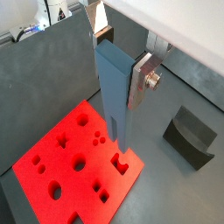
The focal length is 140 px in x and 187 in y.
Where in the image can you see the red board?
[61,166]

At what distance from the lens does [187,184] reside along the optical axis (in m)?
0.371

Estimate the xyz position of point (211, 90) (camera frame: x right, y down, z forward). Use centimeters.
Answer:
(36.8, -6.1, 48.9)

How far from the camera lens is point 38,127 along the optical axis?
0.395m

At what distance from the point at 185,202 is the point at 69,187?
29.4 centimetres

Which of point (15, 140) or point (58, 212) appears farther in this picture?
point (15, 140)

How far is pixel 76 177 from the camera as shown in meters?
0.319

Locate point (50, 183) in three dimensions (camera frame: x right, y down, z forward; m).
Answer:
(-0.136, 0.122, 0.313)

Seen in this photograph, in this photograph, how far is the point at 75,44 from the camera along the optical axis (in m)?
0.444

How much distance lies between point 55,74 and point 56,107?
7.6 cm

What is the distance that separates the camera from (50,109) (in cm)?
41.1

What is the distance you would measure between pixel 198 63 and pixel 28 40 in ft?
1.812

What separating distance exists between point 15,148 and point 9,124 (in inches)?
1.99

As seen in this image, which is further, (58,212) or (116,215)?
(116,215)

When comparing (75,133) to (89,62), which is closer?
(75,133)

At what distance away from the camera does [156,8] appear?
69mm

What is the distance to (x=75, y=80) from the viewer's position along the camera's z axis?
0.450 metres

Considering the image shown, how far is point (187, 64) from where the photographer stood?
515mm
